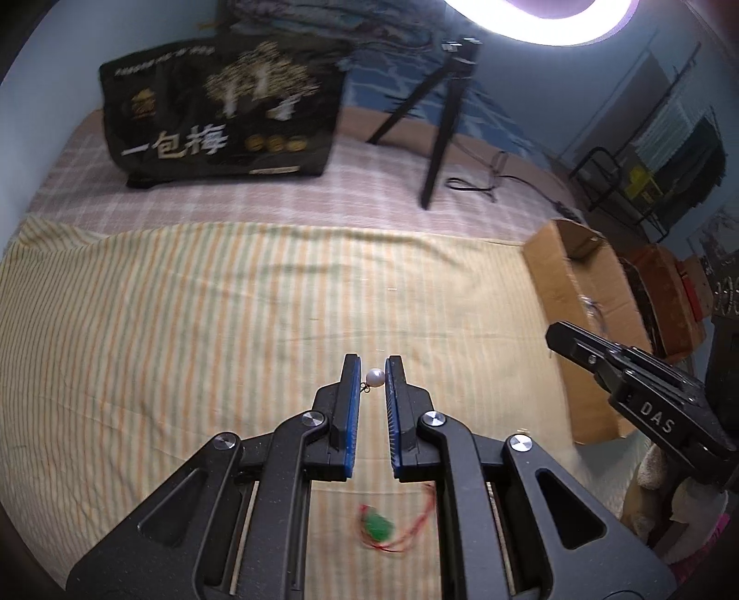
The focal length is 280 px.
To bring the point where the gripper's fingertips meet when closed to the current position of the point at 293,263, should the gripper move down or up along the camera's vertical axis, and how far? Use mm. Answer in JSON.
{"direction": "up", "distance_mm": 58}

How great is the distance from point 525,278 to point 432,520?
27.8cm

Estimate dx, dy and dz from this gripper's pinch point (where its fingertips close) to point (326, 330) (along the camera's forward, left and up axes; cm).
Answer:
(7.9, 3.3, 0.6)

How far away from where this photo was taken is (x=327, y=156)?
0.27 m

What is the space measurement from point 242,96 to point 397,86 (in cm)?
51.5

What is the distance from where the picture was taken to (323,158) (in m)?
0.27

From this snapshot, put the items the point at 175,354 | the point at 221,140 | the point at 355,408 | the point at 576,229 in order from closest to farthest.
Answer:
1. the point at 355,408
2. the point at 175,354
3. the point at 221,140
4. the point at 576,229

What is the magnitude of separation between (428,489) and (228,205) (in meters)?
0.29

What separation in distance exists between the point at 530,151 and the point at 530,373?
2.101ft

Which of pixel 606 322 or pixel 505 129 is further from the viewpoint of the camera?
pixel 505 129

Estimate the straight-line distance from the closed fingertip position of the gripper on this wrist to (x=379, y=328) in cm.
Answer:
9.3

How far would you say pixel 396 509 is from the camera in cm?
15.8

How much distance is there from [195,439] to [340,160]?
1.033ft

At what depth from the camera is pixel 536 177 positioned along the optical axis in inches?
18.88

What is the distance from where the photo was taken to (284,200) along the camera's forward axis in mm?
259

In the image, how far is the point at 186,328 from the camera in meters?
0.17

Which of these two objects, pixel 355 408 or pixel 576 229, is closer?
pixel 355 408

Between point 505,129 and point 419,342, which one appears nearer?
point 419,342

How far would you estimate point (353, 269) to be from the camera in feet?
0.79

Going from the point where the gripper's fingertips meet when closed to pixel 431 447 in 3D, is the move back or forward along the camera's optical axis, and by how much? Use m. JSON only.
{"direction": "back", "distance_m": 0.060}

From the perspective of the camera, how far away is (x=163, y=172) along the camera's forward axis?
0.21 meters

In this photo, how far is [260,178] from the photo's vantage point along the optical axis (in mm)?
264

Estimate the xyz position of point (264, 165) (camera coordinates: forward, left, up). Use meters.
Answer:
(0.249, 0.104, 0.124)

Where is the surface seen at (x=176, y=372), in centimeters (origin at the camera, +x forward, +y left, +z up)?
(15.9, 13.5, -5.6)

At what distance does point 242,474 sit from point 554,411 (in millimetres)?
292

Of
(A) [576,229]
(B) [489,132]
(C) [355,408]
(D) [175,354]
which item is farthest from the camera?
(B) [489,132]

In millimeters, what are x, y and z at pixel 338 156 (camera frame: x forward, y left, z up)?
(316, 38, 163)
